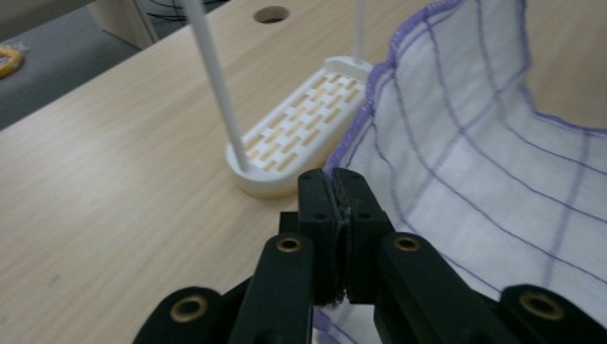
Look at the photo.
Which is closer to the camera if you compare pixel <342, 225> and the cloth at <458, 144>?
Pixel <342, 225>
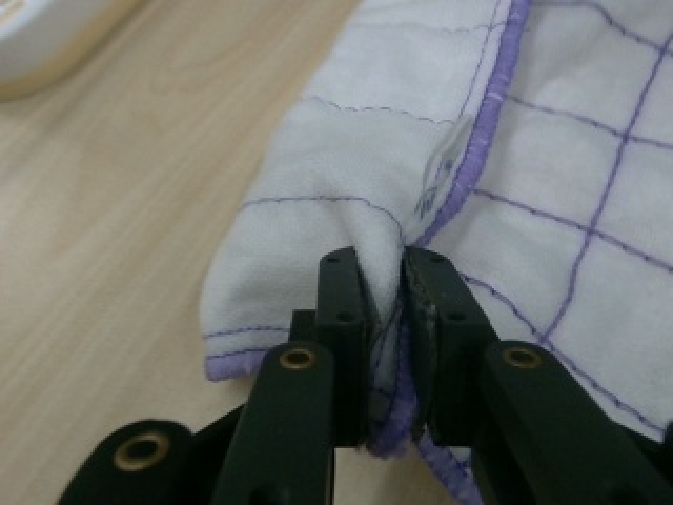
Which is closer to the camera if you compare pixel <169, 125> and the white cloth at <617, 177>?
The white cloth at <617, 177>
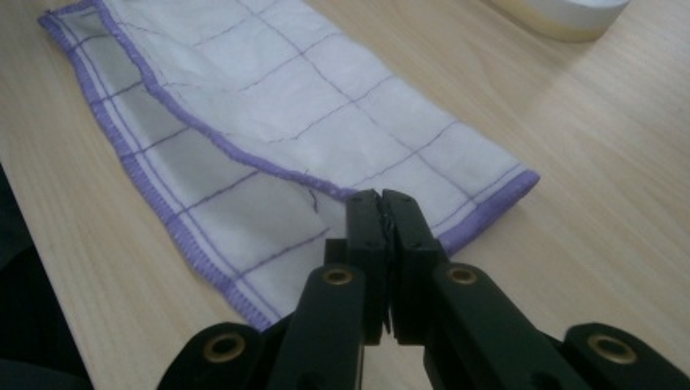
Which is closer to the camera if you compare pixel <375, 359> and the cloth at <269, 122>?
Pixel <375, 359>
